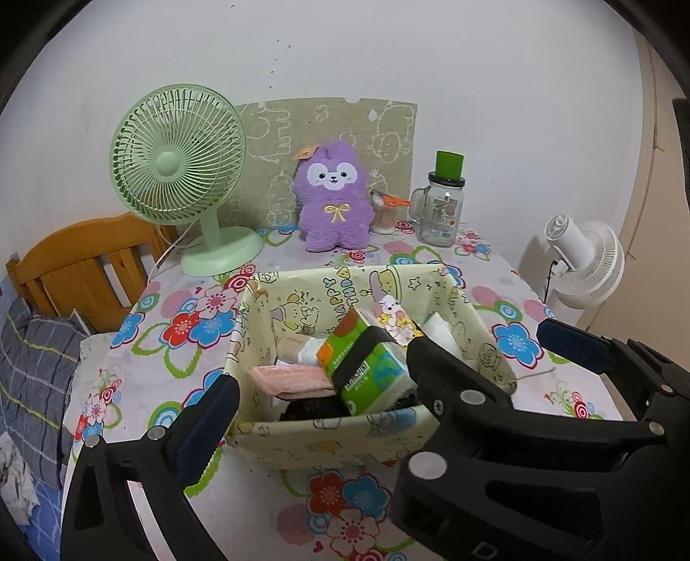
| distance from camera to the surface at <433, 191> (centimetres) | 45 |
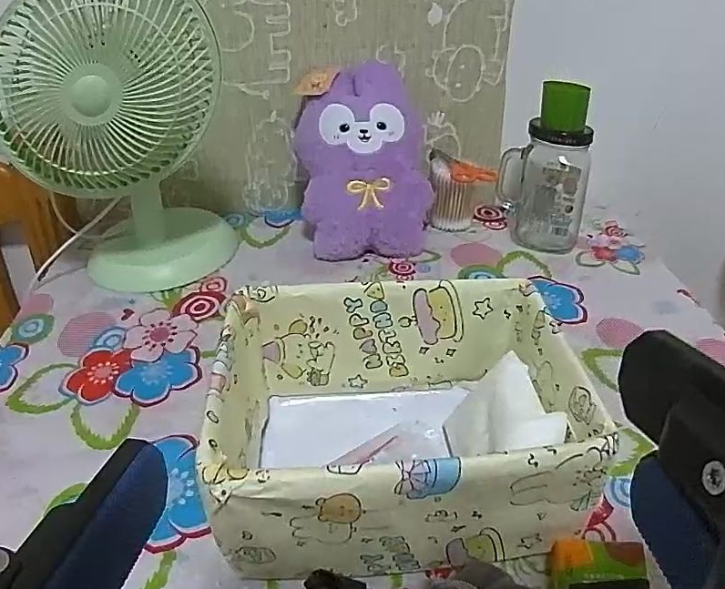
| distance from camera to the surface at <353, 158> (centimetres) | 57 |
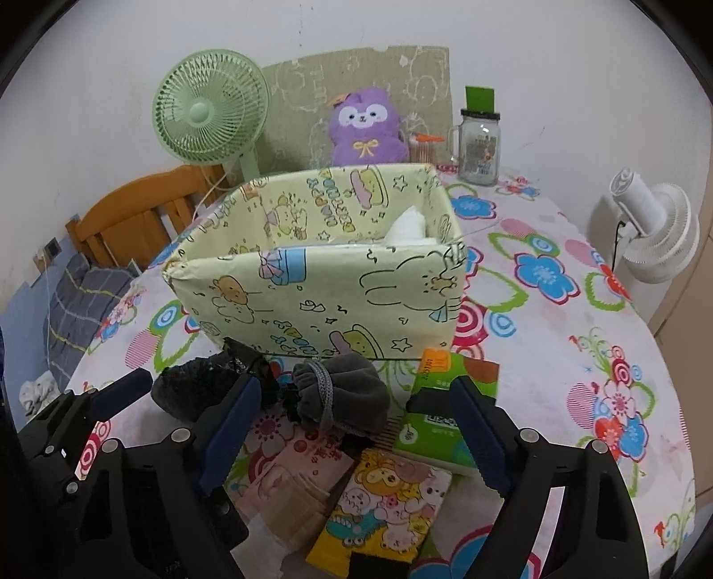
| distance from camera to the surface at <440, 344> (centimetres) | 17 |
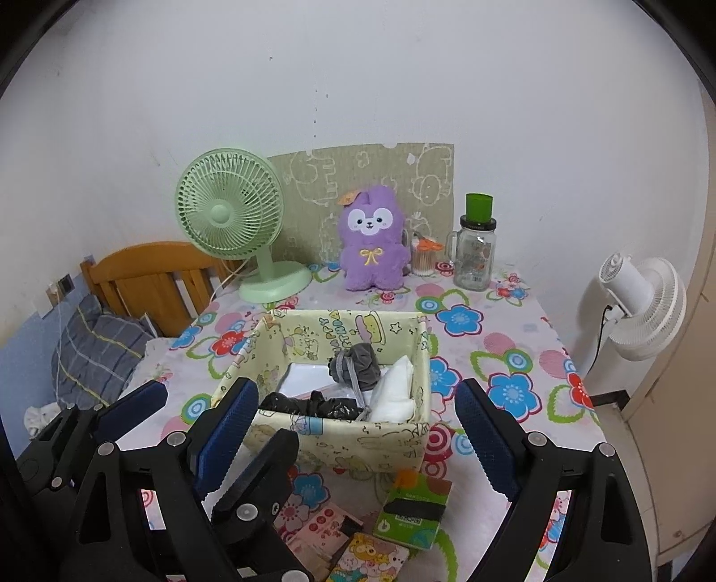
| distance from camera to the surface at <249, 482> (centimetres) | 7 |
